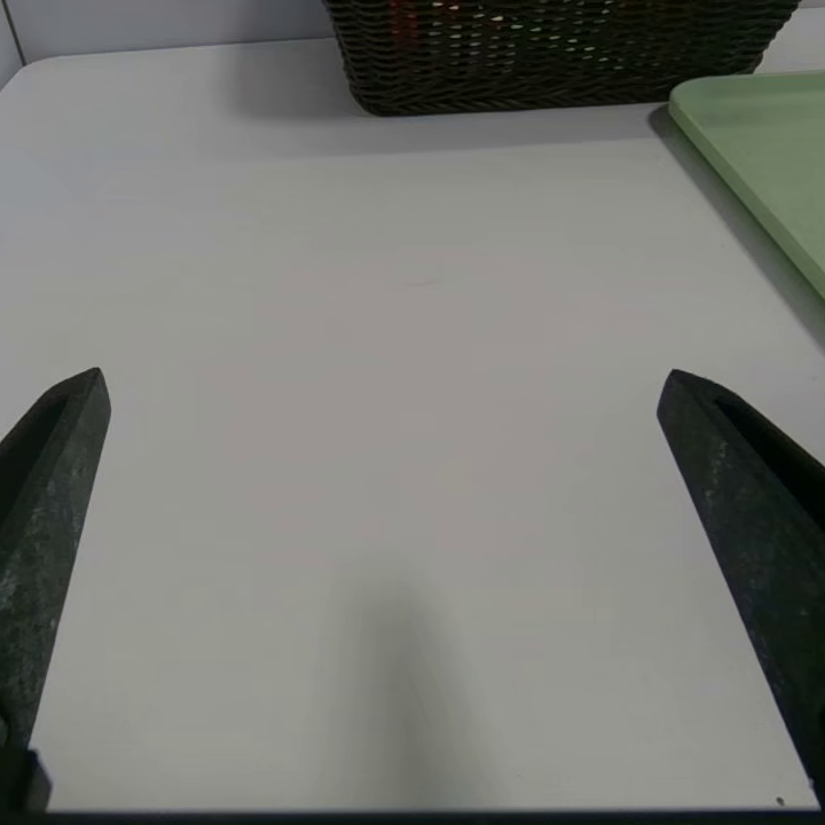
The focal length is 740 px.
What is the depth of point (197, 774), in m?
0.180
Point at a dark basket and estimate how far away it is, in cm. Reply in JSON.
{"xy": [445, 55], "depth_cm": 41.2}
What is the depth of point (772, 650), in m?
0.091
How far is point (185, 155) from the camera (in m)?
0.428
